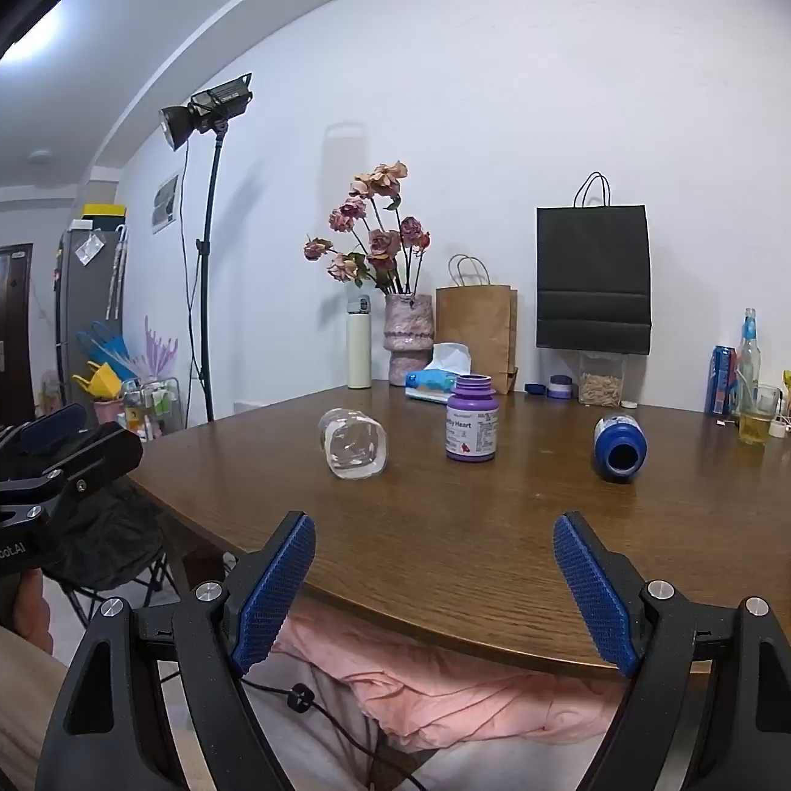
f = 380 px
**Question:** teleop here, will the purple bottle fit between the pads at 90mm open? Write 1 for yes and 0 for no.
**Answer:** 1

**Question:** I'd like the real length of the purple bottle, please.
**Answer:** Around 104mm

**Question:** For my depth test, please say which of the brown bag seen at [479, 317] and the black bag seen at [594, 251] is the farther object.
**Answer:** The brown bag

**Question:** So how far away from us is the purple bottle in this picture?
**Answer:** Around 437mm

